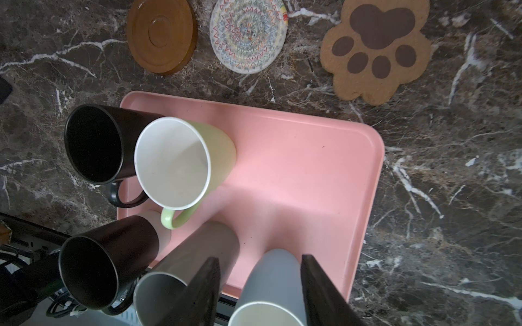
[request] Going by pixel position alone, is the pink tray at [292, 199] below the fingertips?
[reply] No.
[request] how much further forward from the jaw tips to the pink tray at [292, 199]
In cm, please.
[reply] 14.7 cm.
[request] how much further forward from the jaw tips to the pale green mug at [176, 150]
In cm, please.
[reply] 13.6 cm.
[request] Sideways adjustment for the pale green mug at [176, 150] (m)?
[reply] Left by 0.101 m.
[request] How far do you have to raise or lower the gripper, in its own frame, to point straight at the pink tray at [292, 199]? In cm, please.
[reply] Down by 7.2 cm.
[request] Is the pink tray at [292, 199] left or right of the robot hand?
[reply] Right.
